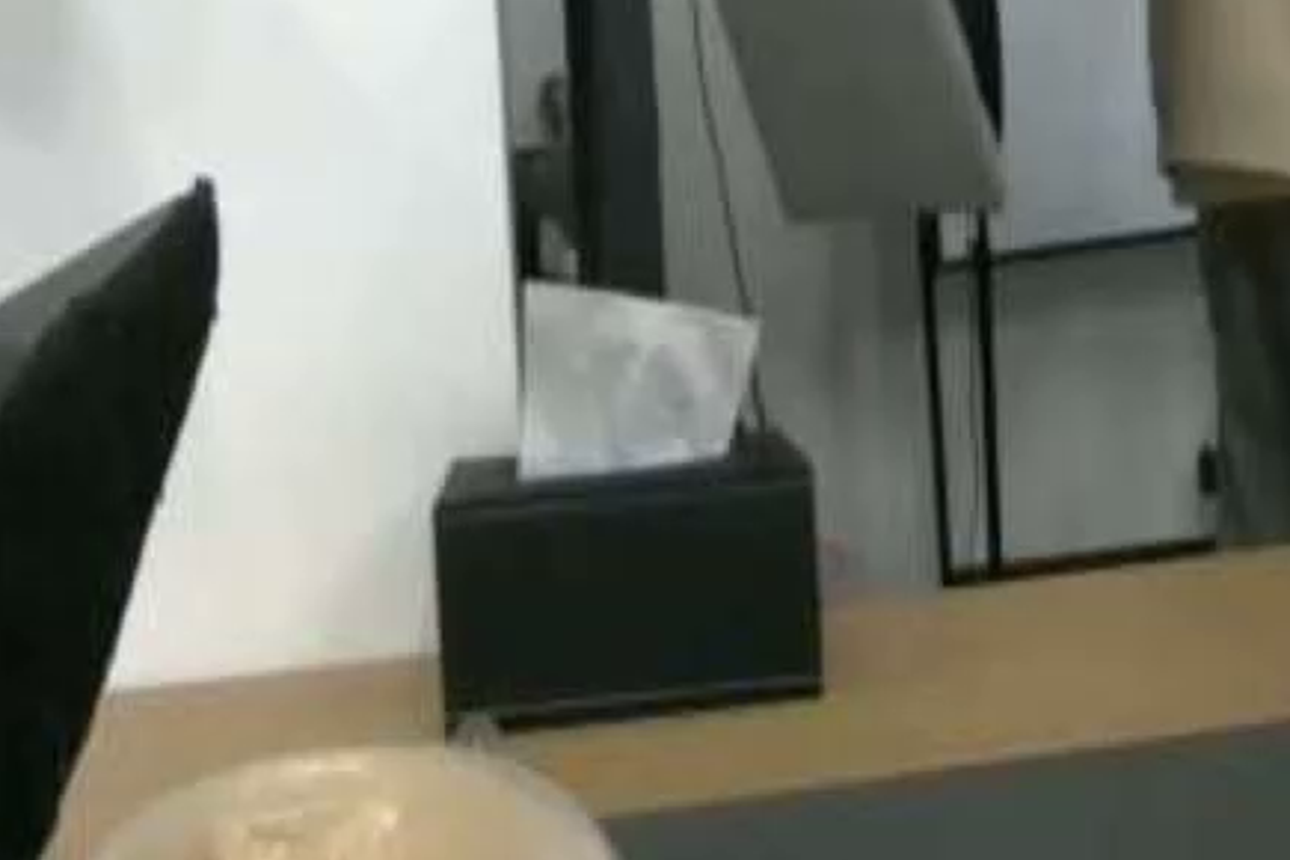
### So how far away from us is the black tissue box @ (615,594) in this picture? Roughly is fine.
The depth of the black tissue box @ (615,594) is 74cm.

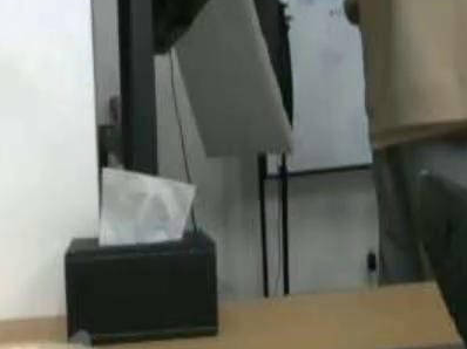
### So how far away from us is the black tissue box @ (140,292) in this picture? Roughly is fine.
The depth of the black tissue box @ (140,292) is 74cm.

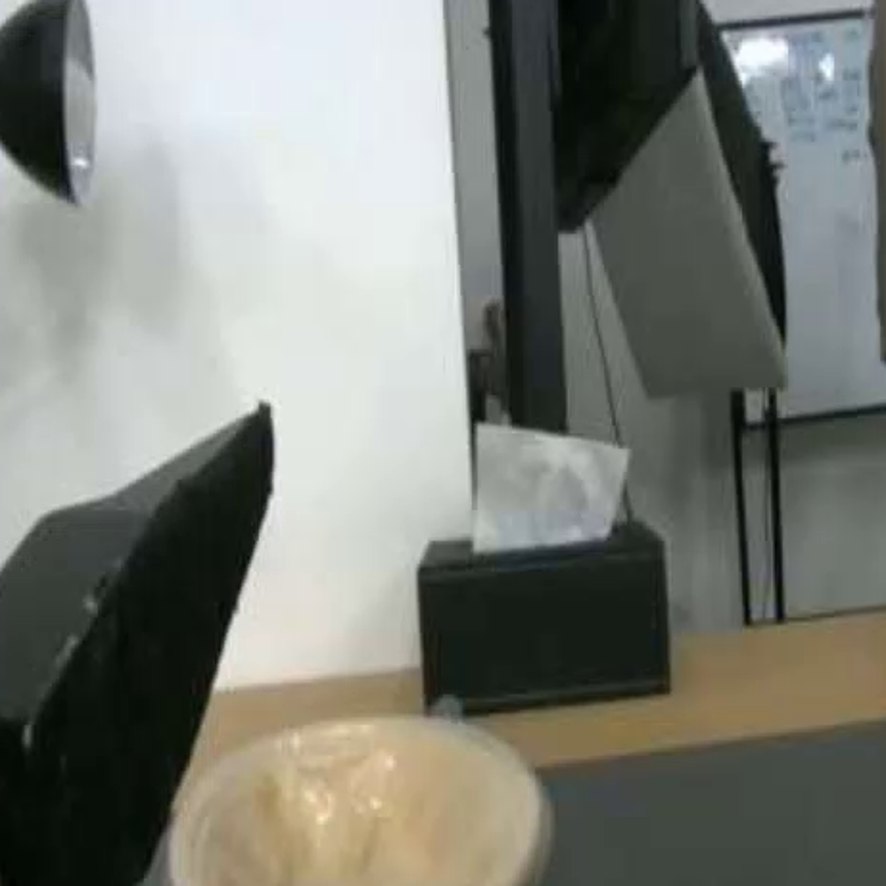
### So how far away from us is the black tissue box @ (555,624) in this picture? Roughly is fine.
The depth of the black tissue box @ (555,624) is 74cm.

